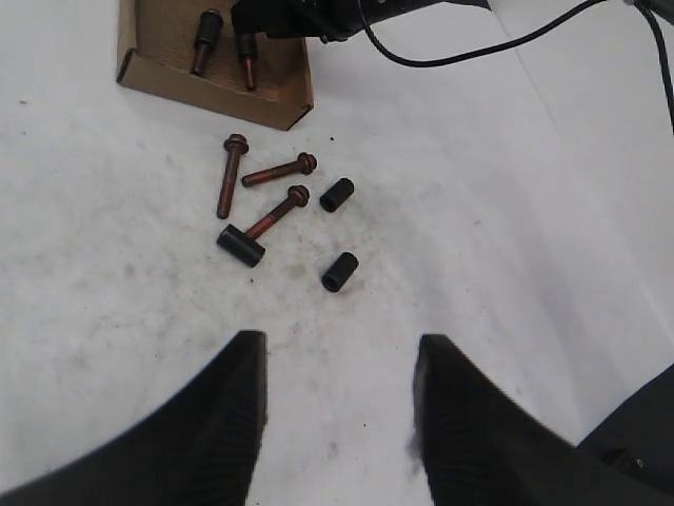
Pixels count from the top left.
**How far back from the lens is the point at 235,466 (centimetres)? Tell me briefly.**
Roughly 9.1 centimeters from the viewpoint.

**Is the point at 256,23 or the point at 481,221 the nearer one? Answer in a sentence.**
The point at 256,23 sits closer.

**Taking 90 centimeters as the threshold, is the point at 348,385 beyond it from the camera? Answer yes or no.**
No

